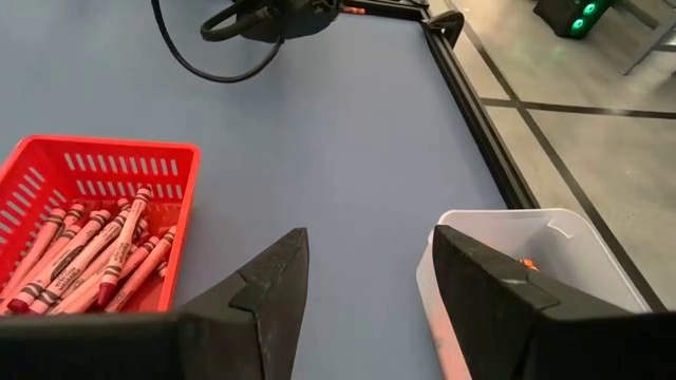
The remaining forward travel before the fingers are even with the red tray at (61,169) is 13.9 cm.
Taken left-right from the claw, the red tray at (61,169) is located 21.1 cm left.
